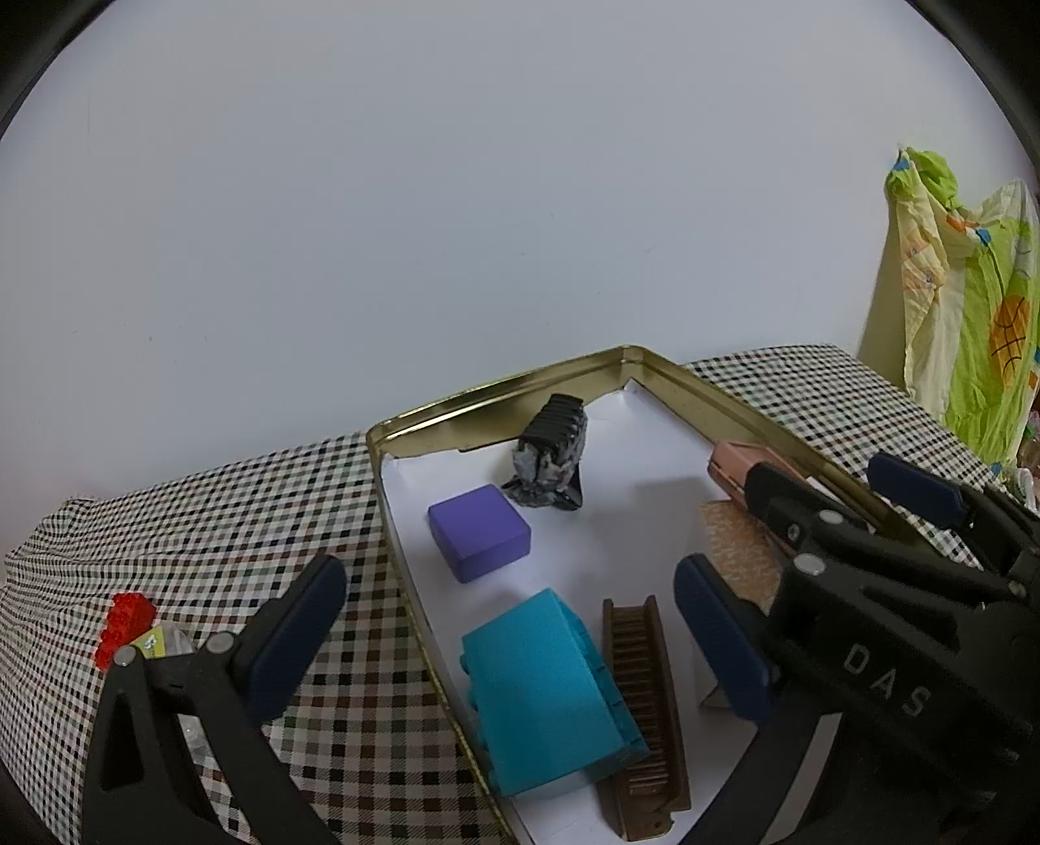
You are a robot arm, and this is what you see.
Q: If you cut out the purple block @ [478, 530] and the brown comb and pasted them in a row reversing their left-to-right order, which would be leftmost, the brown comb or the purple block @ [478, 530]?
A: The brown comb
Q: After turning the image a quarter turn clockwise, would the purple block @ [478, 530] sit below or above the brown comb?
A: Above
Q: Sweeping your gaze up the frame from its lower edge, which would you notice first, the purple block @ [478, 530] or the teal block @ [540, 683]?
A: The teal block
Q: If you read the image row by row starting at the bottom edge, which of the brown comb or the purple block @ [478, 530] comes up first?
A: The brown comb
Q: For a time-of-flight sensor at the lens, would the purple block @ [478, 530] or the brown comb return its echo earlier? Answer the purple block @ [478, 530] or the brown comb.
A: The brown comb
